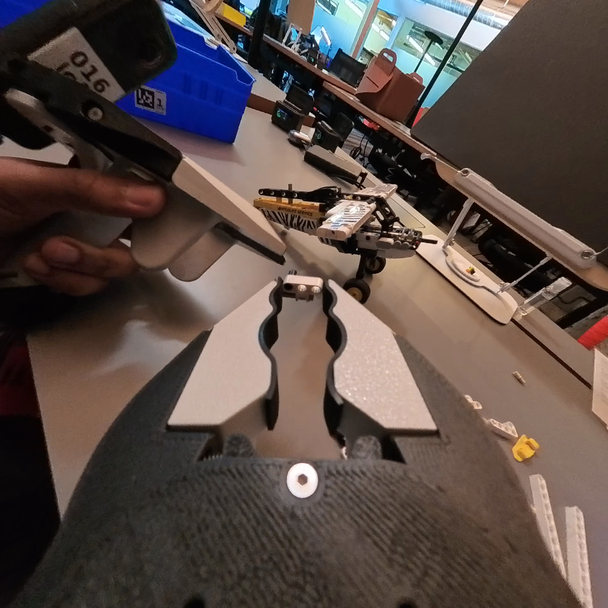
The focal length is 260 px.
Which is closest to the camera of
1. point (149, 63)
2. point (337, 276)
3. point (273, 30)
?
point (149, 63)

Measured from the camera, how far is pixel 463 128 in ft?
1.345

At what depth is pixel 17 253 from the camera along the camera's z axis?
137mm

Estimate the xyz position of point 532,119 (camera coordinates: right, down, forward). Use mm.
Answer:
(327, -264, 365)

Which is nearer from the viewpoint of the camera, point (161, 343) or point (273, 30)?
point (161, 343)

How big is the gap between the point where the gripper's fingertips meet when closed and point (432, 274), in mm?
376

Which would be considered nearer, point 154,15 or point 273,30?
point 154,15

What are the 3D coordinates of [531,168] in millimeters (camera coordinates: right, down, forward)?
(321, -192, 360)

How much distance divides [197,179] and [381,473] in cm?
13.6

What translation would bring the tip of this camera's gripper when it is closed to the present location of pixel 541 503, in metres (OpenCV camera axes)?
(0.192, 0.176, 0.053)

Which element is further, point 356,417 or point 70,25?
point 70,25

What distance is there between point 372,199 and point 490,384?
0.254 m

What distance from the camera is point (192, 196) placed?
132 mm

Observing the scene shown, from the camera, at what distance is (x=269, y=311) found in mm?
105

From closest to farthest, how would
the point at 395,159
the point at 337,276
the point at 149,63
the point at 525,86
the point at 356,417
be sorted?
1. the point at 356,417
2. the point at 149,63
3. the point at 337,276
4. the point at 525,86
5. the point at 395,159

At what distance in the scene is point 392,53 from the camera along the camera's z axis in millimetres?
1806

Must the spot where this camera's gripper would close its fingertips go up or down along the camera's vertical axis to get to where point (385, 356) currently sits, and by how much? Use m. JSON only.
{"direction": "down", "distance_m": 0.032}

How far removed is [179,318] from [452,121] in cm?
51.2

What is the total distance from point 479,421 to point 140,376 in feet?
0.567

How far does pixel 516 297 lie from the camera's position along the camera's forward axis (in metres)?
0.547

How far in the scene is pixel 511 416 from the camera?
276 mm

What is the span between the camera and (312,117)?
0.845 metres

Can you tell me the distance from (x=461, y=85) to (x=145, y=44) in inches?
18.95

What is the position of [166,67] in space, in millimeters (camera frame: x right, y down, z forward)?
(-95, -163, 175)

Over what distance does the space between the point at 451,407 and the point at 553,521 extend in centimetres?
24.6

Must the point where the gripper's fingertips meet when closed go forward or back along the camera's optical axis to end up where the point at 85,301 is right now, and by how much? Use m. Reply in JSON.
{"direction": "forward", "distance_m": 0.021}

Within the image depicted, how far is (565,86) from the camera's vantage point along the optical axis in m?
0.348
